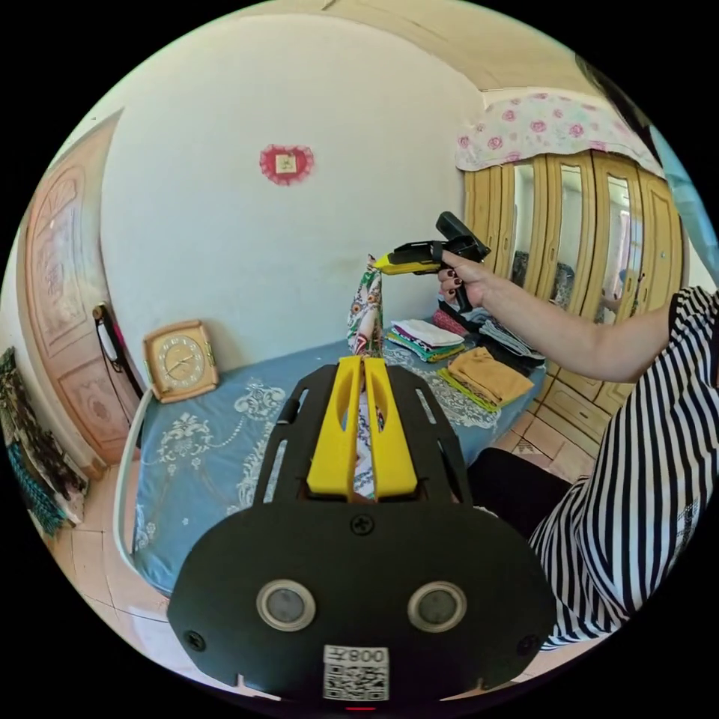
Q: What's the depth to pixel column 539, row 379 in centimeters? Just the number.
A: 102.1
Q: As seen in the photo, which lies farther from the camera: pixel column 381, row 217 or pixel column 225, row 201?
A: pixel column 381, row 217
Q: Please tell me whether pixel column 415, row 446 or pixel column 301, row 280 is farther from the camera.
A: pixel column 301, row 280
Q: Distance of pixel column 415, row 446 relative to pixel column 381, row 217 in centimeters? Just the number.
A: 138.3
